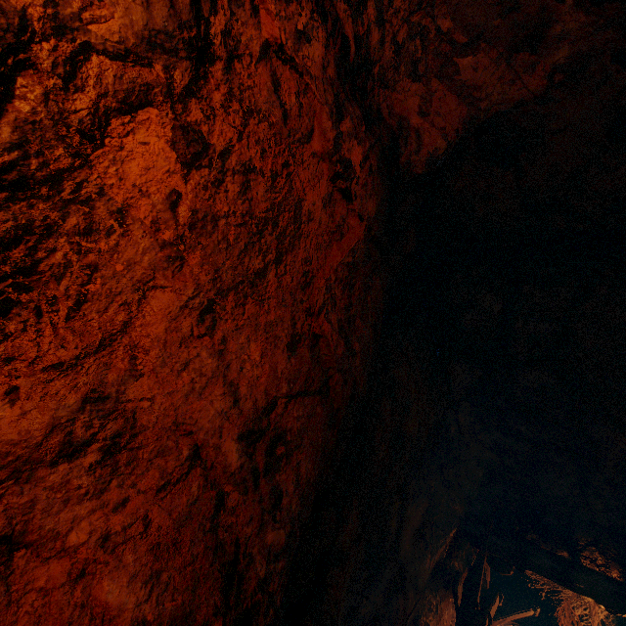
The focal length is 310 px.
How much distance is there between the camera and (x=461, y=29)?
2416 mm

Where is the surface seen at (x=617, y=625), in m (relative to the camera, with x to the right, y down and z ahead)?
(4.86, 4.98, 4.99)

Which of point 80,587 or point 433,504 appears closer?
point 80,587

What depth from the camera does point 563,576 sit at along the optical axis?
14.1 feet

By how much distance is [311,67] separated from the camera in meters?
1.93

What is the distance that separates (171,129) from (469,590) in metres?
6.57

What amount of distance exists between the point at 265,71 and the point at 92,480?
201 cm

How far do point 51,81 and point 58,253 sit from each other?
584mm

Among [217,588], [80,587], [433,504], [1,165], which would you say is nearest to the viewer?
[80,587]

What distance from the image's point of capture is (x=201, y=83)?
55.8 inches

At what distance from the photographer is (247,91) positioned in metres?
1.57

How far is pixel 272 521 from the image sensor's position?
57.0 inches

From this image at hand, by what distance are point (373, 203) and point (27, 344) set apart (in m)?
2.09

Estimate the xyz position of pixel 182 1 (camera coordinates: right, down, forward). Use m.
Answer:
(-0.56, -1.33, 1.34)

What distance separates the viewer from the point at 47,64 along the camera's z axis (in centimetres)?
106

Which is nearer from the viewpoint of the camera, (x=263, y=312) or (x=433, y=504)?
(x=263, y=312)

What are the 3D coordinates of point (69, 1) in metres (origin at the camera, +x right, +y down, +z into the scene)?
(-0.84, -1.08, 1.08)

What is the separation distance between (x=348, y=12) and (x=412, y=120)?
0.86 meters

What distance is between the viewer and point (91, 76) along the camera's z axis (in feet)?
3.76

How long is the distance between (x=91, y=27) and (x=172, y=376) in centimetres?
133

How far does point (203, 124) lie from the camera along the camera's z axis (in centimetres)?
141

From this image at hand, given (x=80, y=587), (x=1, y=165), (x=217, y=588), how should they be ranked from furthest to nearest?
(x=217, y=588) → (x=1, y=165) → (x=80, y=587)

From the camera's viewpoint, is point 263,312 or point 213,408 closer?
point 213,408
